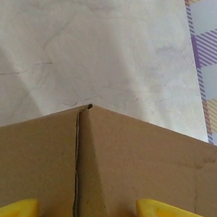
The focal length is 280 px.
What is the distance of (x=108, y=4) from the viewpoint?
41.5 centimetres

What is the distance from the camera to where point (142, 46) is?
478 millimetres

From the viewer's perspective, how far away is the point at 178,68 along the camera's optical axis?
0.597 meters

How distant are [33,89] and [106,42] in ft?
0.516

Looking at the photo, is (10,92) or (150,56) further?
(150,56)

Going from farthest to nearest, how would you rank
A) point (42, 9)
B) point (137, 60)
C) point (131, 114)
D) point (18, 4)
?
point (137, 60), point (131, 114), point (42, 9), point (18, 4)

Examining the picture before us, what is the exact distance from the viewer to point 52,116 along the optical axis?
0.333 feet

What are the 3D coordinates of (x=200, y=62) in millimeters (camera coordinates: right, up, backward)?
(241, 121, -771)

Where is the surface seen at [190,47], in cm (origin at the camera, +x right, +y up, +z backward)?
(19.0, 14.4, -68.1)

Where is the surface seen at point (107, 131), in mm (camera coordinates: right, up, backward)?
(-1, -8, -96)

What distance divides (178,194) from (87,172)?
0.179ft

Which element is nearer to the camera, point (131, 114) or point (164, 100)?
point (131, 114)

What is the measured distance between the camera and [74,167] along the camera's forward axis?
8.9cm

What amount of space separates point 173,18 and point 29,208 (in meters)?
0.610

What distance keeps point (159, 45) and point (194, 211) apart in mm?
439

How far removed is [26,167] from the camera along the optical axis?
0.104 meters

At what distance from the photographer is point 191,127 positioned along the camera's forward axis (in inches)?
23.75

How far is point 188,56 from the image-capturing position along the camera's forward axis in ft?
2.166

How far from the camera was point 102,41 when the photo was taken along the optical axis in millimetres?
384

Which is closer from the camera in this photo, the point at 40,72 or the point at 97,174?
the point at 97,174

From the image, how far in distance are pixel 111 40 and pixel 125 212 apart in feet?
1.118

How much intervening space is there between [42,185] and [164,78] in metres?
0.462

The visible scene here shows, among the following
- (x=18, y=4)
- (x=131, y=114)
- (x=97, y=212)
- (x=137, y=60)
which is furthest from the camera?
(x=137, y=60)
